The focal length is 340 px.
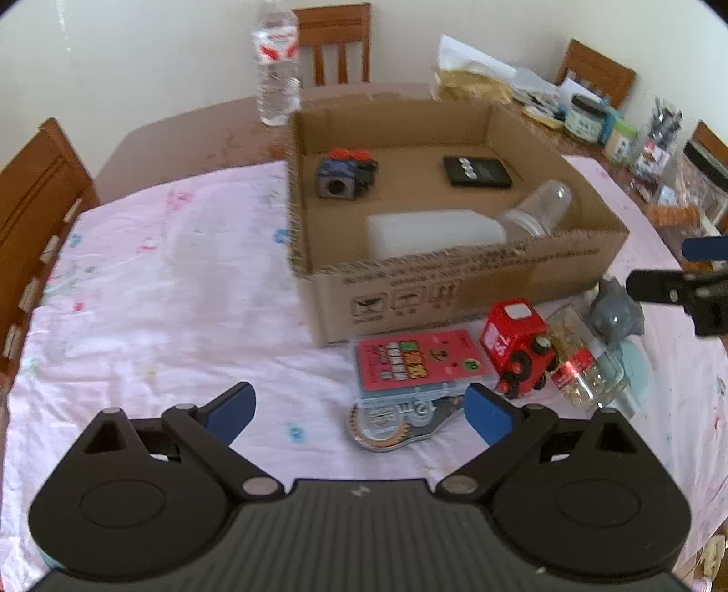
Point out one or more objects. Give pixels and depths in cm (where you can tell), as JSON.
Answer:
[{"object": "water bottle", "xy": [275, 63]}, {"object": "white plastic container", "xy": [432, 234], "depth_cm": 21.9}, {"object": "small dark toy block", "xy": [345, 176], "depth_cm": 28.2}, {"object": "tape measure", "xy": [401, 421], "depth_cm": 19.3}, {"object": "red toy train", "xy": [518, 345], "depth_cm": 18.4}, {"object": "clear jar", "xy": [541, 210]}]

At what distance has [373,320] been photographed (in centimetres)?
21.5

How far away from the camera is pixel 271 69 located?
36.8 cm

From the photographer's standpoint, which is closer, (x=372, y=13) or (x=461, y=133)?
(x=461, y=133)

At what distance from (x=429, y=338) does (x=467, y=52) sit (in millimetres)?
467

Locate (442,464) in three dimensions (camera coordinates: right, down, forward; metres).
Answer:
(0.050, 0.096, 0.186)

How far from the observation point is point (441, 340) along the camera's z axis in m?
0.22

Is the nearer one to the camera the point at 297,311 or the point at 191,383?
the point at 191,383

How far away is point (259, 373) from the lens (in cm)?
21.9

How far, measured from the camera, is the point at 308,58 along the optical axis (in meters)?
0.94

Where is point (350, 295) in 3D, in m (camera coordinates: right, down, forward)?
(-0.006, -0.006, 0.189)

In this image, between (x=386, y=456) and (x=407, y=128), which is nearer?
(x=386, y=456)

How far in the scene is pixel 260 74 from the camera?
37.5cm

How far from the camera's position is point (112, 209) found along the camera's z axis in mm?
332

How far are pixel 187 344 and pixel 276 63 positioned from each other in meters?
0.38

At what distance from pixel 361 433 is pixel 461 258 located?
0.385ft

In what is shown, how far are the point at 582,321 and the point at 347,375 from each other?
0.527 ft

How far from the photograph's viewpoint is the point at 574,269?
21.6 cm
